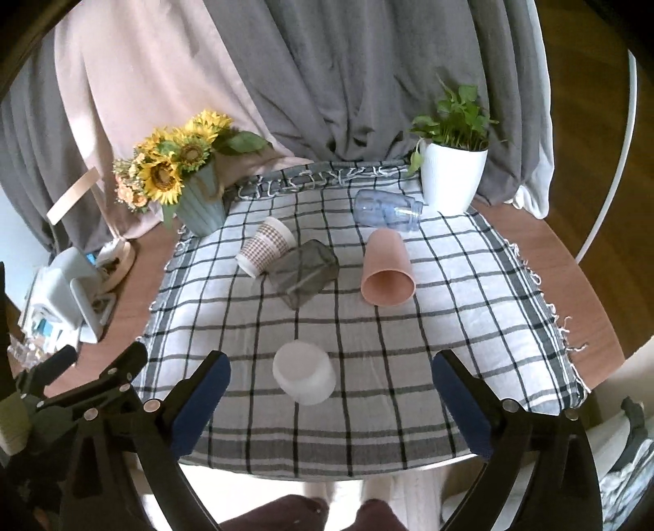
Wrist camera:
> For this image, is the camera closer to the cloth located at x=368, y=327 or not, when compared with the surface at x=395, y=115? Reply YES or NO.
YES
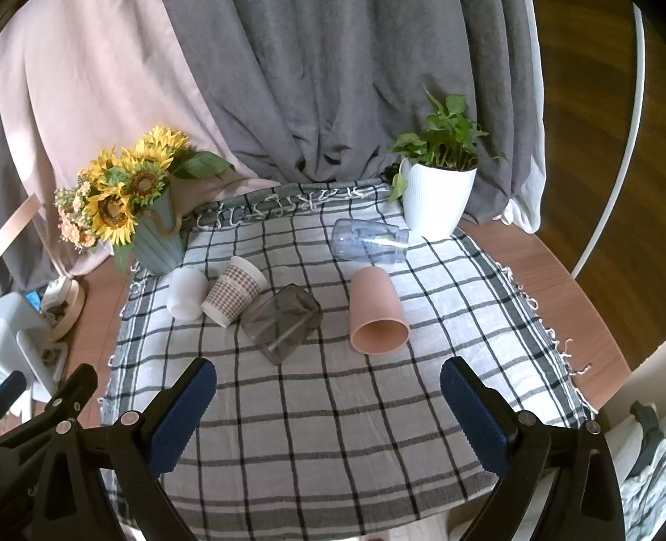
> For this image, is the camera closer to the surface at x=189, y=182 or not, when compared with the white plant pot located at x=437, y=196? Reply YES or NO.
NO
